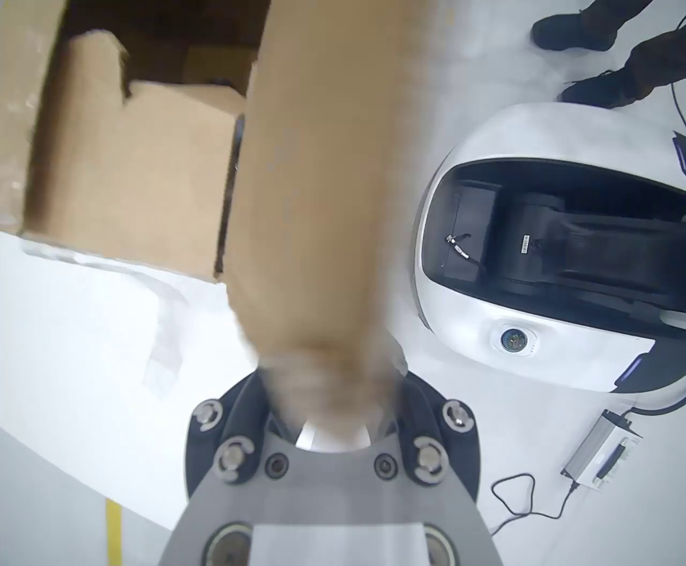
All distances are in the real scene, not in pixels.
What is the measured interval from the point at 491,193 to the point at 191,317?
26.14 inches

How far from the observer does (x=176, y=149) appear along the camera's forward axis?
0.124 metres

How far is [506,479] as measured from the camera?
2.859 feet

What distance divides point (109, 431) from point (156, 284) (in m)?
0.243

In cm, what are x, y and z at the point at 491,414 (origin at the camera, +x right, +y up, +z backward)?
(54.2, -44.5, -85.5)

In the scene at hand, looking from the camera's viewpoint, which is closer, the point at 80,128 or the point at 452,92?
the point at 80,128

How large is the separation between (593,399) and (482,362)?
0.638 metres

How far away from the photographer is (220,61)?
272 millimetres

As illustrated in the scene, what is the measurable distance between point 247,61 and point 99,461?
1.941ft

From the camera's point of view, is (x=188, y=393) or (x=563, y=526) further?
(x=563, y=526)

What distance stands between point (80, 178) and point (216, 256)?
9.2 cm

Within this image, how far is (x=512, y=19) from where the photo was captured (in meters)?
0.731

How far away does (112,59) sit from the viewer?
119mm

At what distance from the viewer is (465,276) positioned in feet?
2.016

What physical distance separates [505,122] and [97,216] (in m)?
0.673

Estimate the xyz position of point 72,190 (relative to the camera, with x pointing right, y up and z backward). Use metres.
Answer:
(-0.146, 0.053, -0.133)

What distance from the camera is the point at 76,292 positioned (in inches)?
13.20

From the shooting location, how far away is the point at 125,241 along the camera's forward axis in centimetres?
13.6

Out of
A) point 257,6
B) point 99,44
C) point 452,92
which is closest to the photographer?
point 99,44

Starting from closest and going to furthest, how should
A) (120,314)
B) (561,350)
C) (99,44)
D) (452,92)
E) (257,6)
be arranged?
(99,44) → (257,6) → (120,314) → (561,350) → (452,92)

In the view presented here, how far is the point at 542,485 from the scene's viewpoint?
0.851m

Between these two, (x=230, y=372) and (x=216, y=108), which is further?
(x=230, y=372)

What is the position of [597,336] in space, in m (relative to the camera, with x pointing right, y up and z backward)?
(0.533, -0.105, -0.483)
